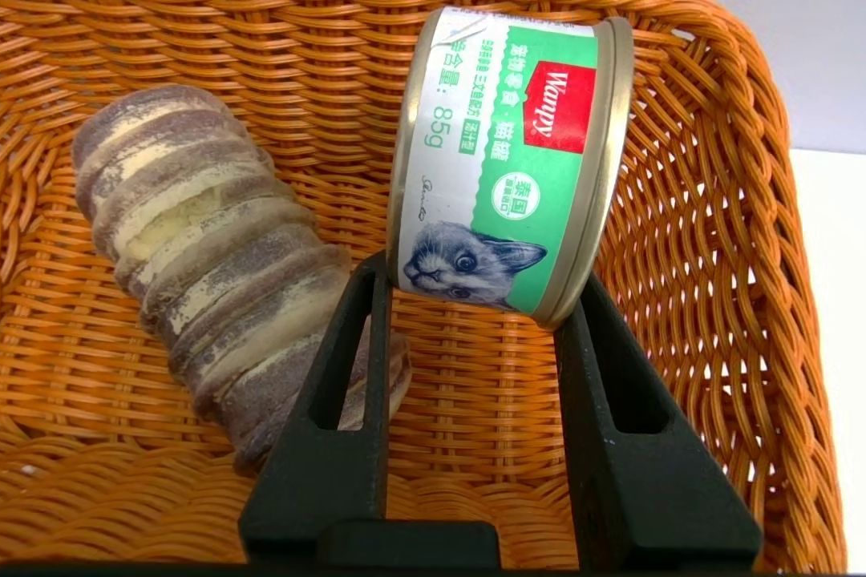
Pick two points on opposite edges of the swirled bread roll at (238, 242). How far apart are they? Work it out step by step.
True span ≈ 6.4 cm
Edges: (141, 318), (295, 199)
Span in pixels = √((295 - 141)² + (318 - 199)²) = 195 px
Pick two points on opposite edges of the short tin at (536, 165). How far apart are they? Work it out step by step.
True span ≈ 4.2 cm
Edges: (397, 142), (616, 178)
Span in pixels = √((616 - 397)² + (178 - 142)²) = 222 px
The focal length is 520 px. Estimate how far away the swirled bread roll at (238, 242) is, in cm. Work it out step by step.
Depth = focal length × true span / span in pixels = 520 × 6.4 / 195 = 17.1 cm
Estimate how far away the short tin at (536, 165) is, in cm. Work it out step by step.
Depth = focal length × true span / span in pixels = 520 × 4.2 / 222 = 9.8 cm
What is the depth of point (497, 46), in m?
0.101
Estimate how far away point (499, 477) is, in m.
0.197
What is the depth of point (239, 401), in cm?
15.4
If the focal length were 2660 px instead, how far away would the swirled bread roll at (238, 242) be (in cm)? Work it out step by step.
Depth = focal length × true span / span in pixels = 2660 × 6.4 / 195 = 87.3 cm
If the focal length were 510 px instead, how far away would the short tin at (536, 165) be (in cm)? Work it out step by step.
Depth = focal length × true span / span in pixels = 510 × 4.2 / 222 = 9.6 cm
